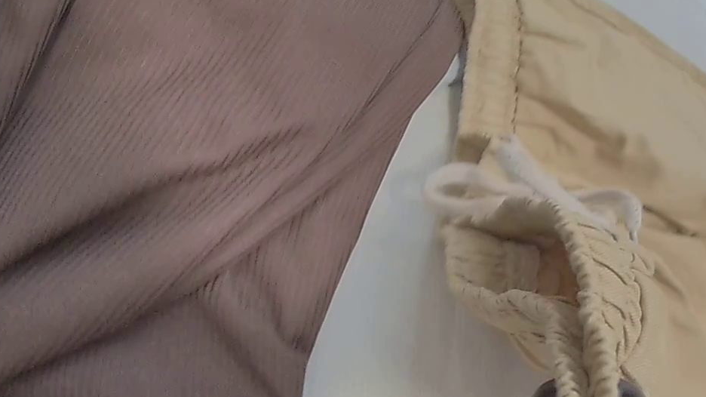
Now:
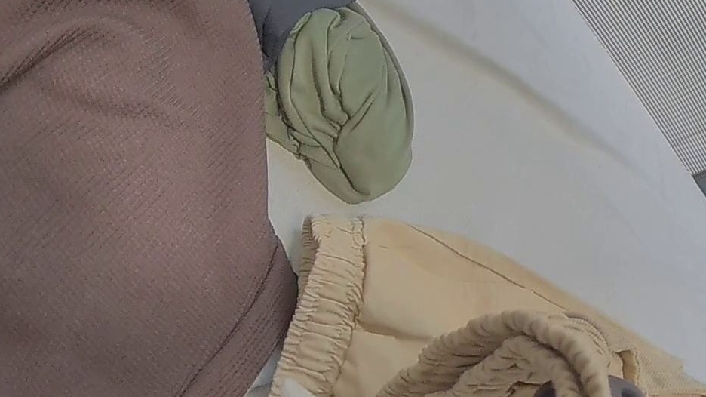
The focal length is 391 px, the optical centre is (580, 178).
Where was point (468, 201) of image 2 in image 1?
out of view
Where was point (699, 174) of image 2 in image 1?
out of view
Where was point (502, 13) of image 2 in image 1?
out of view
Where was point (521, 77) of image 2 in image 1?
out of view
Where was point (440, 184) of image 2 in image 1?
out of view
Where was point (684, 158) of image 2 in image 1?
out of view
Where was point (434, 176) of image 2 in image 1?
out of view
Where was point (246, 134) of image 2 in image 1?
out of view
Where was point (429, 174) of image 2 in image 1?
out of view
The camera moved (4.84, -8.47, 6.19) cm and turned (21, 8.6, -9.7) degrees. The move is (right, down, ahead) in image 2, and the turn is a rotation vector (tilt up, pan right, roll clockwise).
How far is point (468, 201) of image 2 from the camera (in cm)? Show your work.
Same point in image 1: out of view, so can't triangulate
Estimated depth ≈ 31.7 cm
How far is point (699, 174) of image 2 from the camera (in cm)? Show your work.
Same point in image 1: out of view, so can't triangulate
Estimated depth ≈ 155.4 cm
